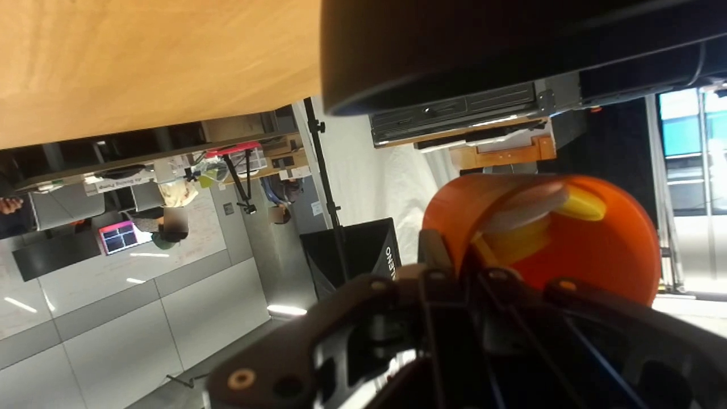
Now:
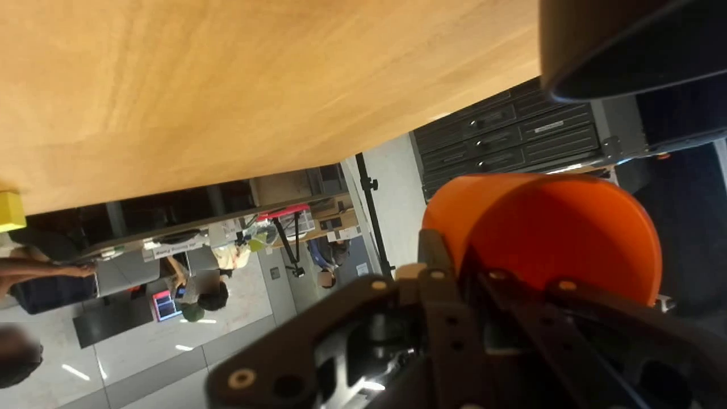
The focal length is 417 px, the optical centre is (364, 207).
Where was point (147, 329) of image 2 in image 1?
[95, 263]
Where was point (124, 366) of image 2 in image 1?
[72, 298]
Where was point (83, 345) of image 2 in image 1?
[26, 278]
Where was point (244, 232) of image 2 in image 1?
[193, 168]
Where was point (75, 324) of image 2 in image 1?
[16, 258]
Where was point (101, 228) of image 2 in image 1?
[35, 163]
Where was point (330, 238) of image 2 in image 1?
[283, 177]
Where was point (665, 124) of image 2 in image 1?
[599, 79]
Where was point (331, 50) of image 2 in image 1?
[233, 33]
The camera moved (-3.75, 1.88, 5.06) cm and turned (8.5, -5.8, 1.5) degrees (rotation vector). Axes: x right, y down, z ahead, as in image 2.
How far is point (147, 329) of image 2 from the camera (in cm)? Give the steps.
Same point in image 1: (95, 263)
Lens distortion: small
With the camera's turn undone = (95, 263) rotated by (-8.5, 5.8, -1.5) degrees = (146, 329)
Disparity in x = 146 − 147 = -1 px, too small to triangulate
Depth ≈ 452.7 cm
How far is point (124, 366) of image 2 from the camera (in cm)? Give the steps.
Same point in image 1: (72, 298)
Lens distortion: small
With the camera's turn undone = (72, 298) rotated by (-8.5, 5.8, -1.5) degrees = (123, 364)
Disparity in y = 364 − 366 = -2 px, too small to triangulate
Depth ≈ 439.5 cm
